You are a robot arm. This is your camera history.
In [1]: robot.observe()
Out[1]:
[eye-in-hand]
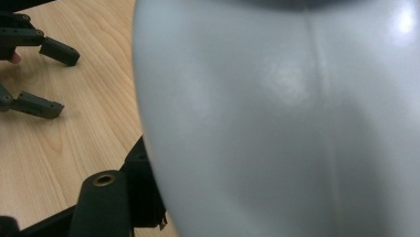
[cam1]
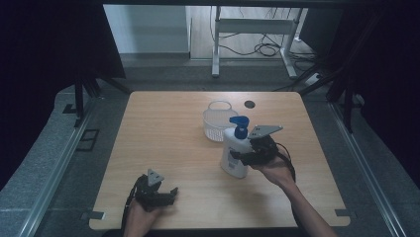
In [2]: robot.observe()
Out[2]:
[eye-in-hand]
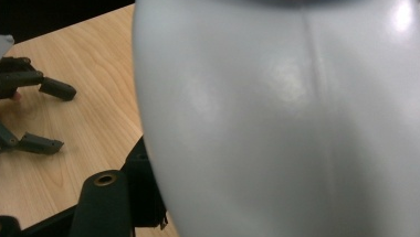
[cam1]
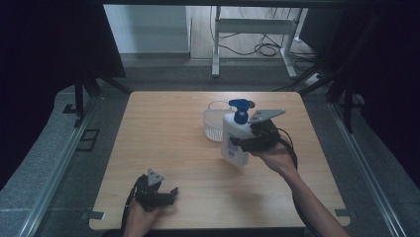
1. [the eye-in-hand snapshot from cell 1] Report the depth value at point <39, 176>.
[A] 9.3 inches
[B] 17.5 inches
A
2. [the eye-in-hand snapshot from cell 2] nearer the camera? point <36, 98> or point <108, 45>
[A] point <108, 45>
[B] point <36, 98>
B
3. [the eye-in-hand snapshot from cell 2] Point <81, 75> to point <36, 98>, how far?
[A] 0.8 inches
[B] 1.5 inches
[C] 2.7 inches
C
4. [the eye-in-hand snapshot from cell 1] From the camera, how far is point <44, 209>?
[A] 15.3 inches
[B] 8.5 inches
B
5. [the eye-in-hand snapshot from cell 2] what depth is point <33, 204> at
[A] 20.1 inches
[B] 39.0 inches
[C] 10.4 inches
C
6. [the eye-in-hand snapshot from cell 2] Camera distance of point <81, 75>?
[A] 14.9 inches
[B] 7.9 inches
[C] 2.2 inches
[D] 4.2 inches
A
